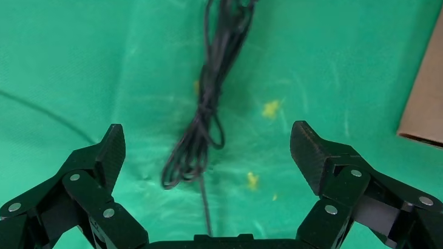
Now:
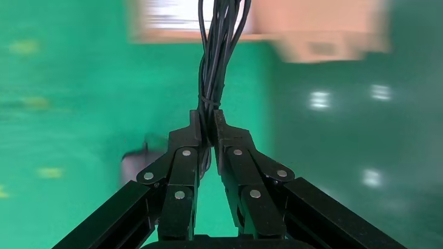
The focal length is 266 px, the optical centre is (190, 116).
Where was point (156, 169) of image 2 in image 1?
on the gripper
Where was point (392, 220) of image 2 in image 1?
out of view
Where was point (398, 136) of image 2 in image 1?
out of view
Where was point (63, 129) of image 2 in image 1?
[258, 217]
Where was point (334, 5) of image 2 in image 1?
out of view
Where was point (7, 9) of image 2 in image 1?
[263, 59]
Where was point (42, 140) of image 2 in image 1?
[232, 225]
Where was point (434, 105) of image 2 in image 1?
out of view
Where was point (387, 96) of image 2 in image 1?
out of view
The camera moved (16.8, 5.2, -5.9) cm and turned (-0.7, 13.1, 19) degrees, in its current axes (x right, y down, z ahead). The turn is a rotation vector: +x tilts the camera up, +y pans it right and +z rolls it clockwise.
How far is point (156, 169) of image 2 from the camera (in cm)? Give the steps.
Same point in image 1: it moves with the camera, so can't triangulate
Depth ≈ 10.5 cm
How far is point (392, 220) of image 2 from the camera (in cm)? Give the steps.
Same point in image 1: out of view, so can't triangulate
Depth ≈ 55.2 cm
